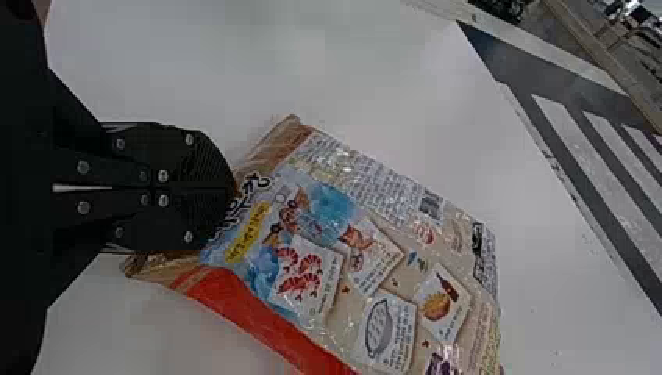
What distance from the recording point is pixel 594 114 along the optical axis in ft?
11.946

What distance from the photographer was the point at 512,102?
271.2 centimetres

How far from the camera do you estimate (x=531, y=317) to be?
11.96 inches

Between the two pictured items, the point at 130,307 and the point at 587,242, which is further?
the point at 587,242

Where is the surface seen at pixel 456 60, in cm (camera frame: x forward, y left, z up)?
(56.0, -20.0, 20.9)

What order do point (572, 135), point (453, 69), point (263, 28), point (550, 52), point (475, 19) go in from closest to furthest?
point (263, 28) < point (453, 69) < point (572, 135) < point (475, 19) < point (550, 52)

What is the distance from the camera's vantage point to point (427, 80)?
468 millimetres

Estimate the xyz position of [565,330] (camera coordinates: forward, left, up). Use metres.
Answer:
(0.317, -0.217, -0.136)

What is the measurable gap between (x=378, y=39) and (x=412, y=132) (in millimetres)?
171

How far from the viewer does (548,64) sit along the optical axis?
388.8 cm

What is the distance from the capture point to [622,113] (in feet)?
14.109

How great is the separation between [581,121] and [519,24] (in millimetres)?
1720

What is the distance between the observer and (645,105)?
16.211 feet

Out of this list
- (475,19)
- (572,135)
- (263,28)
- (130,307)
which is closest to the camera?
(130,307)

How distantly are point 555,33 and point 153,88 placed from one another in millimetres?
6342

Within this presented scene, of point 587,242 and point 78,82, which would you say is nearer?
point 78,82

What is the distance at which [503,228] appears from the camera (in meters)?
0.359

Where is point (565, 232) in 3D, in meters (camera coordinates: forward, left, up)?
(0.416, -0.284, -0.057)

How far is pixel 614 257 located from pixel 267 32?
2.587 metres

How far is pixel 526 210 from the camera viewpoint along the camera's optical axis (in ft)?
1.314

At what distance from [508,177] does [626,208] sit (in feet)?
9.964

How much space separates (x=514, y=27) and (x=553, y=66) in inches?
25.97
